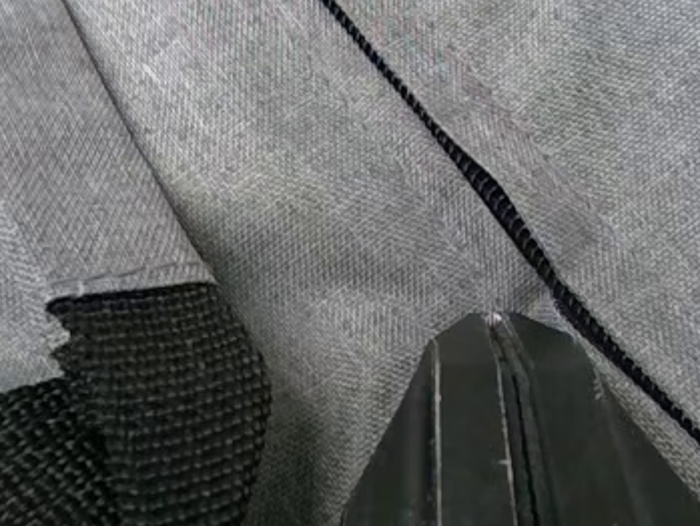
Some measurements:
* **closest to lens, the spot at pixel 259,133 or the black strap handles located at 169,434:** black strap handles located at 169,434
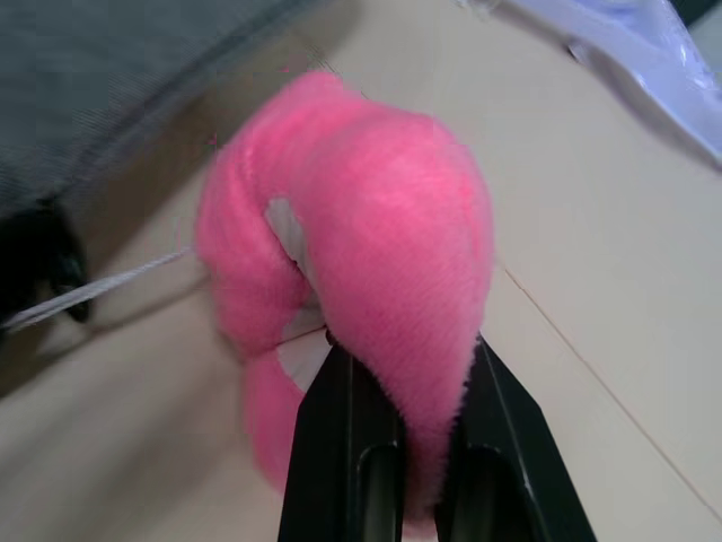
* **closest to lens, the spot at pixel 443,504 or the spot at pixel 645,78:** spot at pixel 443,504
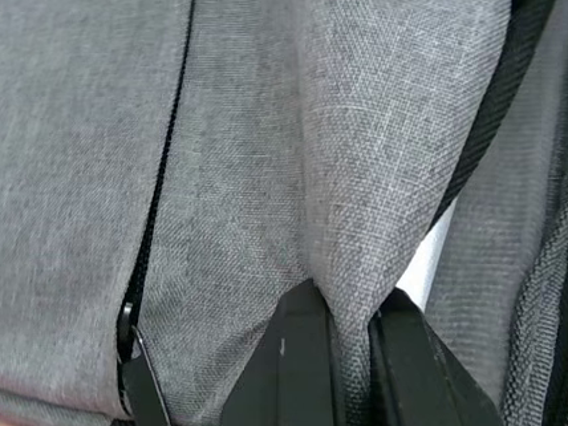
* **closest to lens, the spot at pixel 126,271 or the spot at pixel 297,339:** spot at pixel 297,339
